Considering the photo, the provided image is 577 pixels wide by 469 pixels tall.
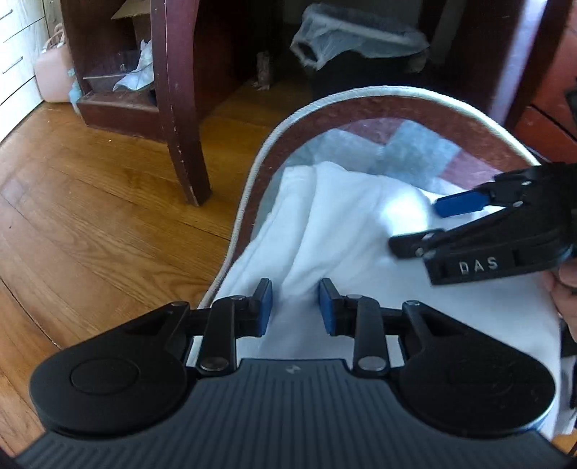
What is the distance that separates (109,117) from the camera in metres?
0.481

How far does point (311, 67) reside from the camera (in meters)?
0.459

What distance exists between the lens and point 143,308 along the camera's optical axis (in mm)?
313

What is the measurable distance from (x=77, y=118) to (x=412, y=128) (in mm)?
858

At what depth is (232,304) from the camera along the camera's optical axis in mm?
96

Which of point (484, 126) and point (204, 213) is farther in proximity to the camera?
point (204, 213)

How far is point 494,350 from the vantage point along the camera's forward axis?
0.058 metres

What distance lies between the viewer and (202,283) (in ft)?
1.112

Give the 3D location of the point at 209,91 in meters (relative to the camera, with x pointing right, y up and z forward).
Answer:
(-0.178, 0.302, 0.515)

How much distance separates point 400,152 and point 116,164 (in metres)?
0.510

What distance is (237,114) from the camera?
546mm

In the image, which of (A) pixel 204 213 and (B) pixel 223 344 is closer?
(B) pixel 223 344

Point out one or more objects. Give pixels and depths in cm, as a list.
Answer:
- patterned rug (414, 144): 21.5 cm
- wooden floor (90, 201): 40.5 cm
- dark furniture leg (180, 108): 29.0 cm

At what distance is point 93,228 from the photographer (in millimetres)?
373

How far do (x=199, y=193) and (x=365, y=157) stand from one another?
0.844 feet

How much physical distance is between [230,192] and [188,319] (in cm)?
35.3

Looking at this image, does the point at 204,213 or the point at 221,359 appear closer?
the point at 221,359

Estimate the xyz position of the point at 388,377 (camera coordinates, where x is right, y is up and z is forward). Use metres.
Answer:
(0.025, -0.038, 0.060)
